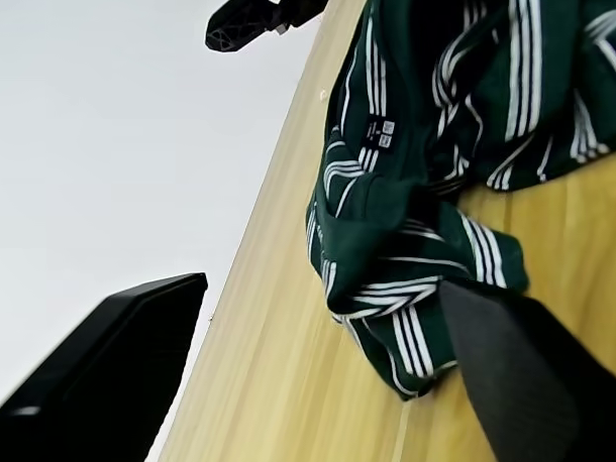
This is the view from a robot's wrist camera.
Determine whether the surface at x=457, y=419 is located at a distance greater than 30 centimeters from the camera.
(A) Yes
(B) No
(B)
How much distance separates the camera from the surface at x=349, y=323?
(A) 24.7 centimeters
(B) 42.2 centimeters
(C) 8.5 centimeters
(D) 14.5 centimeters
(D)
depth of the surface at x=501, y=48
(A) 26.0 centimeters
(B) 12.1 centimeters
(B)
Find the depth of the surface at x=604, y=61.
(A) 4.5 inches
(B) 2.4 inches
(A)
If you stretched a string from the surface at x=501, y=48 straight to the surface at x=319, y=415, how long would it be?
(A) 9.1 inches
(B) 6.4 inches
(A)
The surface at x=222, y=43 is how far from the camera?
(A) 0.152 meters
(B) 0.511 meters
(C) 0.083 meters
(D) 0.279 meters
(D)
